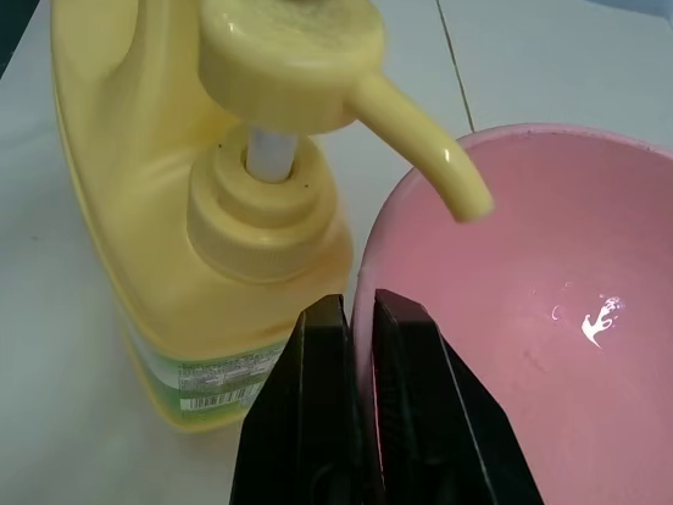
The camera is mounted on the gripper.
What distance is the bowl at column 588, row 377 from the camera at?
143 mm.
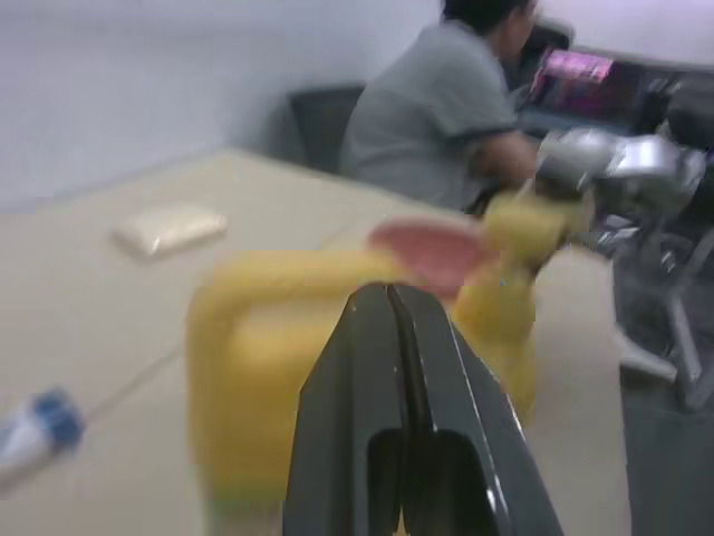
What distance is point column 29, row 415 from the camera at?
303 mm.
